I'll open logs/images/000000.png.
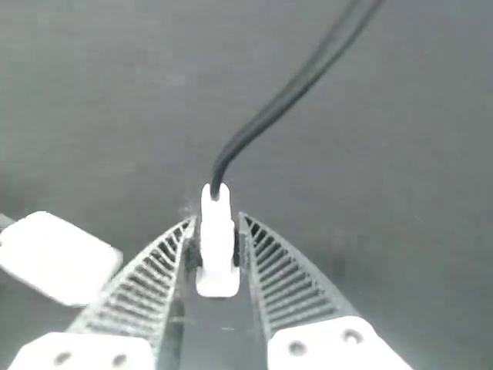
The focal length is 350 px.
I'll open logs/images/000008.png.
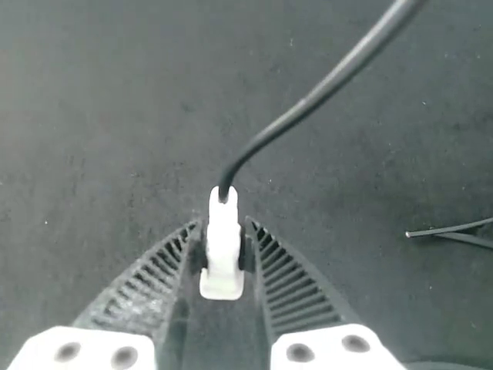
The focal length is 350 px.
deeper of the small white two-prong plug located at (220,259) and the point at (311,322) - The small white two-prong plug located at (220,259)
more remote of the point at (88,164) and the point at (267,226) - The point at (88,164)
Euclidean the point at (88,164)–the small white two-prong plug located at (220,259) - 18.8cm
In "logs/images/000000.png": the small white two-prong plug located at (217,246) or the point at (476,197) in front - The small white two-prong plug located at (217,246)
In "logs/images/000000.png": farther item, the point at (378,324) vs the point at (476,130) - The point at (476,130)
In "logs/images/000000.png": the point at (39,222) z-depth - 18.2cm
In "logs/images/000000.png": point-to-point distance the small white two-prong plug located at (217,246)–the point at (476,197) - 17.6cm
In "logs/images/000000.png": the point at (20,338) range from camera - 17.2cm
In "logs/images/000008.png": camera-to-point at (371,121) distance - 22.6cm
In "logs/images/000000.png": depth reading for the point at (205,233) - 12.3cm
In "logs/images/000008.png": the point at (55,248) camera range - 25.1cm
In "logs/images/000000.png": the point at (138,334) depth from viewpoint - 8.1cm
